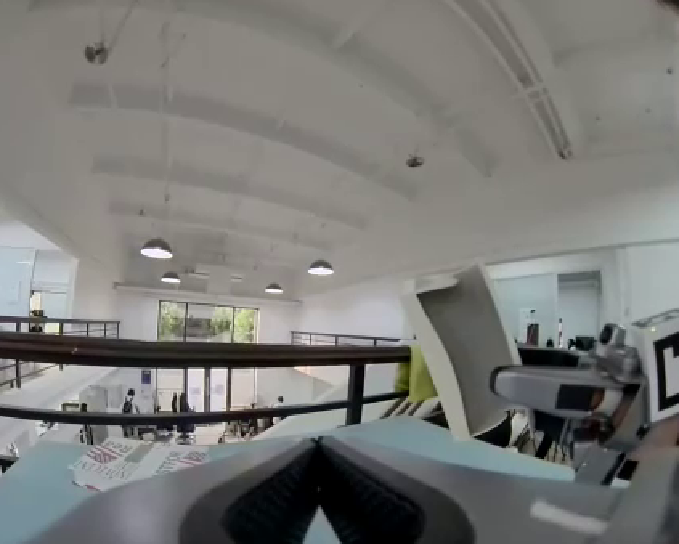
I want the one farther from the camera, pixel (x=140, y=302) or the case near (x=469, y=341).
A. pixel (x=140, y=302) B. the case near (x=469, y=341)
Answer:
A. pixel (x=140, y=302)
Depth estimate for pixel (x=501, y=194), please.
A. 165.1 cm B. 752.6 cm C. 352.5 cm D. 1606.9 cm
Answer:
C. 352.5 cm
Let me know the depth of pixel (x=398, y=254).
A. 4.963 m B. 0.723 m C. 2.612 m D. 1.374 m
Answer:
A. 4.963 m
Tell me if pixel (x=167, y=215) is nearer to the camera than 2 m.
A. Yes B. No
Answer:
B. No
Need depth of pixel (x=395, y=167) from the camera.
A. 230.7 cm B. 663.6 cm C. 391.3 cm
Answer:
C. 391.3 cm
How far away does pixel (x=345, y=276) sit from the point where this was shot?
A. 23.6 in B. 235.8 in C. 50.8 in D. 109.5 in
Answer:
B. 235.8 in
